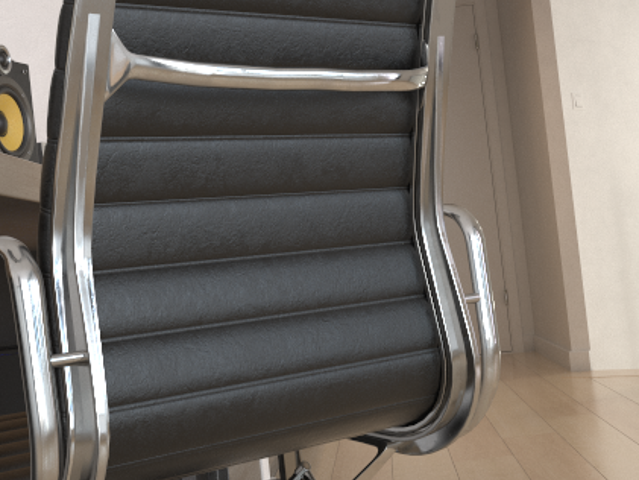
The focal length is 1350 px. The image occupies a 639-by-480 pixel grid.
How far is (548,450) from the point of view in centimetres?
396

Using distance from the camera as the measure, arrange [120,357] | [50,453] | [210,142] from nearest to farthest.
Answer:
[50,453] < [120,357] < [210,142]

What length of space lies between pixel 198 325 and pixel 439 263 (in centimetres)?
32

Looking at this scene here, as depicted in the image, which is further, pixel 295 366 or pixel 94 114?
pixel 295 366

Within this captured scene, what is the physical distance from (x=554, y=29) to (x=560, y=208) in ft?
2.77

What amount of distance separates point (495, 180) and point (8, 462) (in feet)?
21.8

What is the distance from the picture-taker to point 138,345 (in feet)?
3.92

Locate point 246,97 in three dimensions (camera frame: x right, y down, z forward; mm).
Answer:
(-68, -133, 1270)

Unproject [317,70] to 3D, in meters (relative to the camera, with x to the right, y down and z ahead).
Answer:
(0.00, -0.16, 1.24)

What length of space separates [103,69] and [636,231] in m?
5.70

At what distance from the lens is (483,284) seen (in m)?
1.47

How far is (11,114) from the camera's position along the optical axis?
265cm

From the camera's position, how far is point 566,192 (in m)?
6.26

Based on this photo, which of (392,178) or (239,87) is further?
(392,178)

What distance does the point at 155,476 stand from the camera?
1.23 meters

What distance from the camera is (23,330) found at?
43.0 inches

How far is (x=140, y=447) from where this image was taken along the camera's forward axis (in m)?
1.19

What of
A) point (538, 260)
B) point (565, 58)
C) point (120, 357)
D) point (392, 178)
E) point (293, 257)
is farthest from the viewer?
point (538, 260)

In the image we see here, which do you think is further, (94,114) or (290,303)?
(290,303)

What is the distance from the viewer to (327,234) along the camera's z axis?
137 centimetres

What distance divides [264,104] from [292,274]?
170mm

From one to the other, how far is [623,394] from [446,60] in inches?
155

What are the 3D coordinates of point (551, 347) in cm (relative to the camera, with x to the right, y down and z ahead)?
(121, 56, 695)
